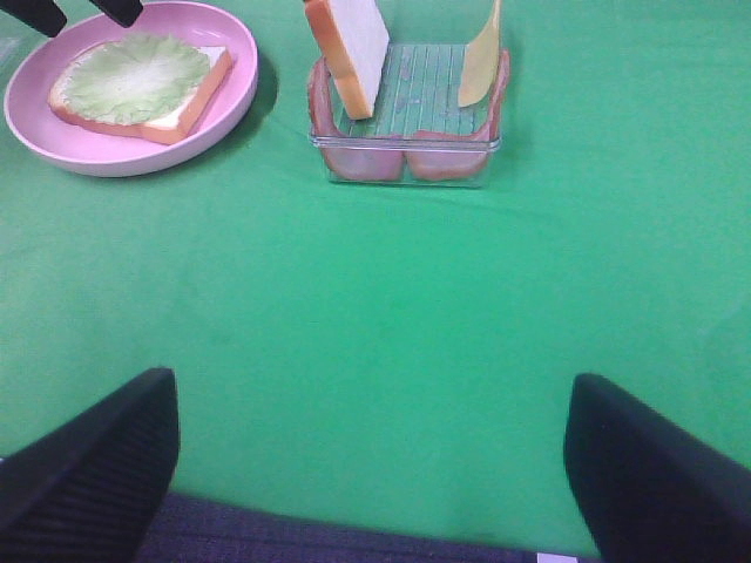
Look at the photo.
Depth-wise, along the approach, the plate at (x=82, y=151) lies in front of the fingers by 38 cm.
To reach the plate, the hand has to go left.
